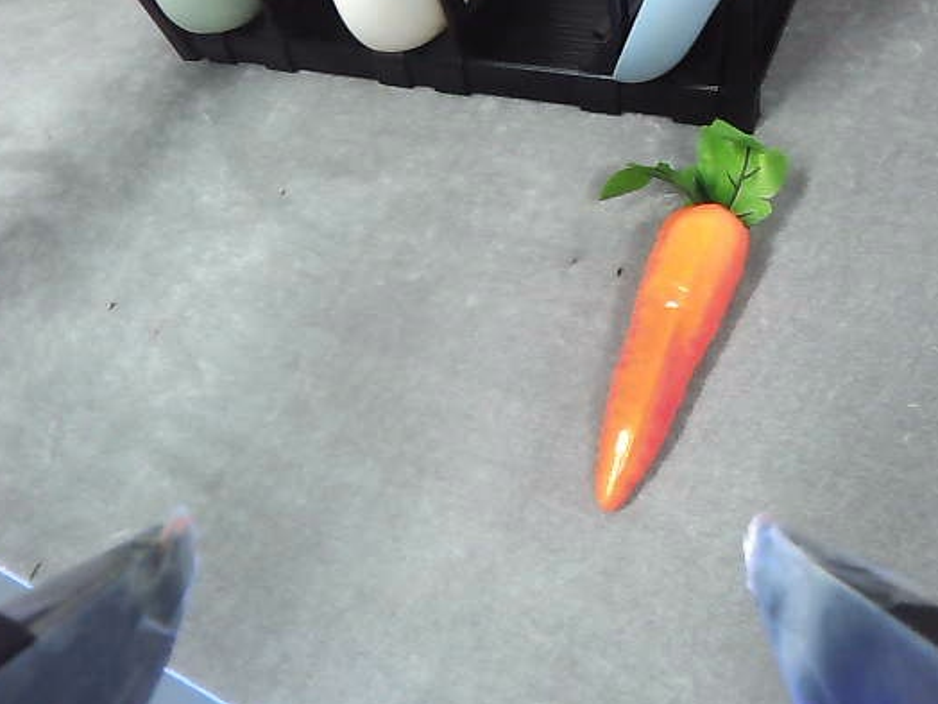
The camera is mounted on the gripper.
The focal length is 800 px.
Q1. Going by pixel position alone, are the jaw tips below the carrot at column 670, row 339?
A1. Yes.

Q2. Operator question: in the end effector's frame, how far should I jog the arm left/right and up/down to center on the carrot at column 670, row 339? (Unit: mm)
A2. You'd move 82 millimeters to the right and 35 millimeters down.

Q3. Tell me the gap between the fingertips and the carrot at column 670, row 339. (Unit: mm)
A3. 229 millimeters in a straight line.

